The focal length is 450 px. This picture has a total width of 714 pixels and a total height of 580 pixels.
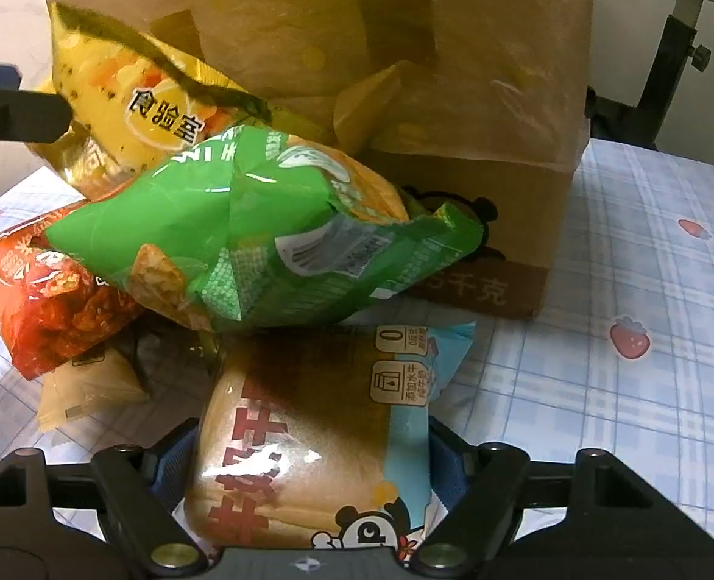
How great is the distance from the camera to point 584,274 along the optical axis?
259 millimetres

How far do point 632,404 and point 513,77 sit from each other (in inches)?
6.10

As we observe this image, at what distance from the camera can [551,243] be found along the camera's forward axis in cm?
19.9

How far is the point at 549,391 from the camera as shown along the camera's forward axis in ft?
0.65

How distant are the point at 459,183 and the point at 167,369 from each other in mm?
172

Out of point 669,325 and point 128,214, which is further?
point 669,325

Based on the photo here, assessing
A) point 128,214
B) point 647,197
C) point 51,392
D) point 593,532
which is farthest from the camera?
point 647,197

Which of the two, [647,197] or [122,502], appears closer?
[122,502]

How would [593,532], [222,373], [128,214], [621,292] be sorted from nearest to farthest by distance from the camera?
1. [593,532]
2. [128,214]
3. [222,373]
4. [621,292]

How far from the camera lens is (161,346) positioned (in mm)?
234

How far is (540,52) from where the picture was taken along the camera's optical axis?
0.14 metres

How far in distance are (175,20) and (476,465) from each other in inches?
8.93

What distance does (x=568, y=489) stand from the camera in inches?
3.17

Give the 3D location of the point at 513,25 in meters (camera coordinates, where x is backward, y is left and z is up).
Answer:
(-0.142, -0.061, 0.098)

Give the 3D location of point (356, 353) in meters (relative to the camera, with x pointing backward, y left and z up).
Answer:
(-0.128, 0.000, -0.018)

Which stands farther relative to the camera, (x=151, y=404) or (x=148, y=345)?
(x=148, y=345)

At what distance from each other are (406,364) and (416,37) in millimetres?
125

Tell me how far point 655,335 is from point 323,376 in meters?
0.20

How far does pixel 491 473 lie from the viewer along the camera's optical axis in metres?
0.08

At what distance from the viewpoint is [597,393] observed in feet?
0.63

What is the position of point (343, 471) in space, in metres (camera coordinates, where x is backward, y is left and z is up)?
(-0.105, 0.003, -0.044)

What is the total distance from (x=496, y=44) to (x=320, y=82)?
3.08 inches

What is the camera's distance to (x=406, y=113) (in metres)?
0.18
